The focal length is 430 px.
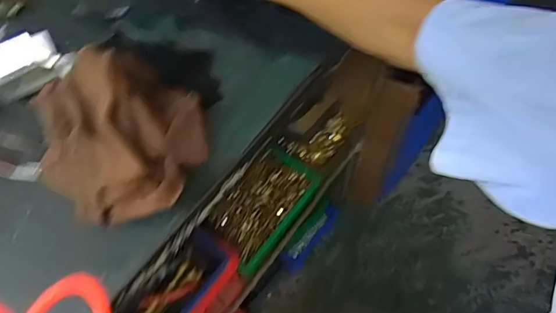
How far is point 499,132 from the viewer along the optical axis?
0.33 m

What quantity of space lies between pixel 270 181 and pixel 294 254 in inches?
13.79

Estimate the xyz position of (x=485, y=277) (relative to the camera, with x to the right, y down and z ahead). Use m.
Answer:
(0.572, 0.333, 1.177)

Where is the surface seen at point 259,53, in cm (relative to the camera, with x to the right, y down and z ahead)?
(-2.6, -14.2, 58.6)

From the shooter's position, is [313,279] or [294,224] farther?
[313,279]

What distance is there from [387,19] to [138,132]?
0.906 ft

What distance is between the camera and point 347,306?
3.613 ft

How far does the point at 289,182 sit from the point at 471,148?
557mm

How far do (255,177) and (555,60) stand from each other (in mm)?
672

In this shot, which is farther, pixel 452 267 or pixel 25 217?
pixel 452 267

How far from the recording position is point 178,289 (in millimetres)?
704

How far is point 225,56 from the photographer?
586 mm

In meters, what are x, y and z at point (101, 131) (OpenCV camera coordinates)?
(-0.185, -0.026, 0.445)

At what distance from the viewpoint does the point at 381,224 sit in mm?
1231

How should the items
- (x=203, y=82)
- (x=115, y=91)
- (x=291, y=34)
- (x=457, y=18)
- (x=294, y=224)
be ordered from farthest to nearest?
(x=294, y=224) → (x=291, y=34) → (x=203, y=82) → (x=115, y=91) → (x=457, y=18)

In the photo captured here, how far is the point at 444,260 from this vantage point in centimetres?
120.3

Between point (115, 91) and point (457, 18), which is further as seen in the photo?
point (115, 91)

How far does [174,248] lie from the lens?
1.517ft

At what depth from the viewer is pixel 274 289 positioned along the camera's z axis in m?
1.08

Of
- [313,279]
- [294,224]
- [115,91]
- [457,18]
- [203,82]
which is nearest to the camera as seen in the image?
[457,18]

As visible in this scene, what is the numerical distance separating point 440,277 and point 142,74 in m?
1.01

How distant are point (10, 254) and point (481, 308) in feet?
3.67

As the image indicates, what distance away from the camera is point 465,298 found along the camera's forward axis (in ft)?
3.79
